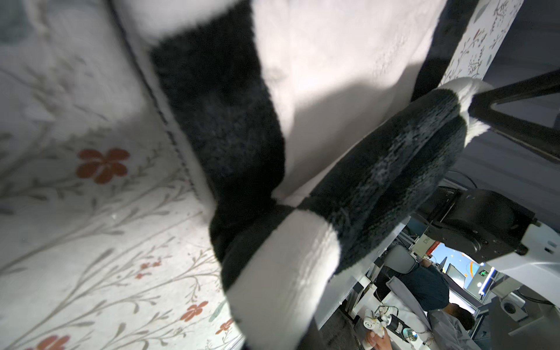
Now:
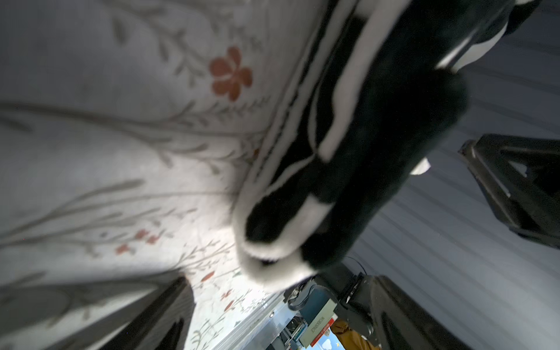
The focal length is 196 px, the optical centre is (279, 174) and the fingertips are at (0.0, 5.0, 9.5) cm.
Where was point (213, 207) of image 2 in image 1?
[189, 228]
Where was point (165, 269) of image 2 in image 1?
[187, 269]
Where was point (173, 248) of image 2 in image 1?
[180, 259]
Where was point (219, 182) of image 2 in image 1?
[176, 215]
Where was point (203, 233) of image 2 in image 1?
[199, 242]
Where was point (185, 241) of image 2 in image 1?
[186, 252]
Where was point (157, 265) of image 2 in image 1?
[178, 270]
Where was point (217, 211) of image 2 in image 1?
[196, 228]
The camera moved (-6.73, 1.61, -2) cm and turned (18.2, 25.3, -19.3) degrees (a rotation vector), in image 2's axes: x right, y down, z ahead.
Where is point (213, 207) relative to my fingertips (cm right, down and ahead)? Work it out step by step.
Same point in image 1: (189, 228)
Lens distortion: small
Corrected for the turn = (189, 228) rotated by (-18.2, -25.3, 19.3) degrees = (-27, 272)
Disparity in x = -27 − 213 = -240 px
Pixels from centre = -27 − 279 = -306 px
Depth = (focal length × move right − pixels from centre × move ahead) / disparity = (196 × (-6.73) − (-306) × (-2)) / (-240) = (-1319.08 − 612) / (-240) = -1931.08 / (-240) = 8.0 cm
Right of the camera = (x − centre x) × depth / focal length = (213 − 279) × 8.0 / 196 = -2.7 cm
Down from the camera = (y − centre y) × depth / focal length = (207 − 174) × 8.0 / 196 = 1.3 cm
From the fingertips = (right, down, depth) − fingertips = (-2.7, 1.3, 8.0) − (0.0, 5.0, 9.5) = (-2.7, -3.7, -1.5) cm
Between the fingers? no
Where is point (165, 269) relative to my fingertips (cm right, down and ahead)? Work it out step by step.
Same point in image 1: (187, 269)
Lens distortion: small
Corrected for the turn = (187, 269) rotated by (-18.2, -25.3, 19.3) degrees = (-99, 359)
Disparity in x = -99 − 165 = -264 px
Pixels from centre = -99 − 279 = -378 px
Depth = (focal length × move right − pixels from centre × move ahead) / disparity = (196 × (-6.73) − (-378) × (-2)) / (-264) = (-1319.08 − 756) / (-264) = -2075.08 / (-264) = 7.9 cm
Right of the camera ≈ -4.6 cm
Down from the camera ≈ 3.6 cm
From the fingertips = (right, down, depth) − fingertips = (-4.6, 3.6, 7.9) − (0.0, 5.0, 9.5) = (-4.6, -1.4, -1.6) cm
Between the fingers? no
